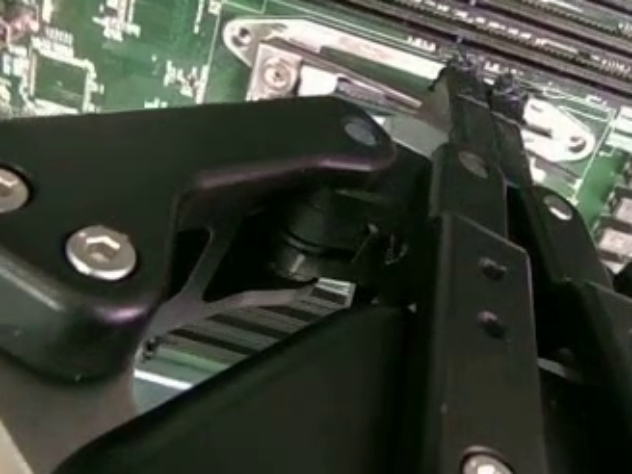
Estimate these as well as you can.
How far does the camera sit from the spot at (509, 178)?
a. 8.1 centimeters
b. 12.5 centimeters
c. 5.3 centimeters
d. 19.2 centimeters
b
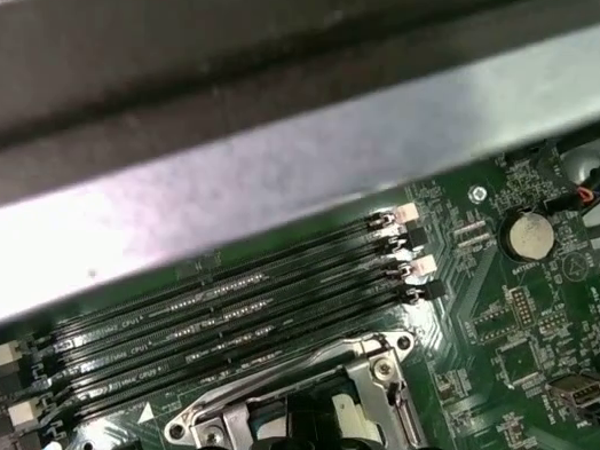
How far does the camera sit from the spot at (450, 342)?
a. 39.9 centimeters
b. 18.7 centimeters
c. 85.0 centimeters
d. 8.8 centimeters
b
